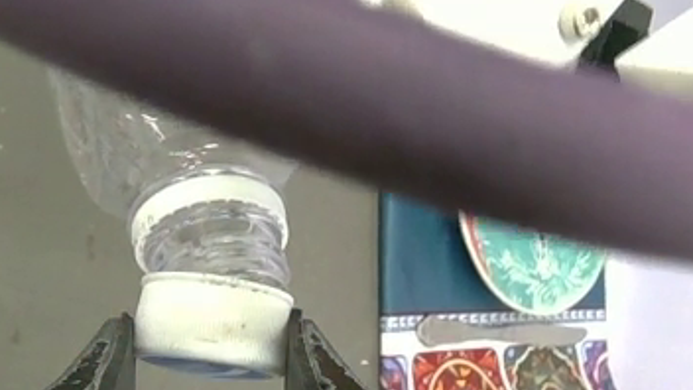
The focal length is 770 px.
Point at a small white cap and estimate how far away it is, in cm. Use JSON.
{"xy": [205, 324], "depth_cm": 14.0}
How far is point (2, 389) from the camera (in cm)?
43.2
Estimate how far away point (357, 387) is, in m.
0.107
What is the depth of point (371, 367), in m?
0.586
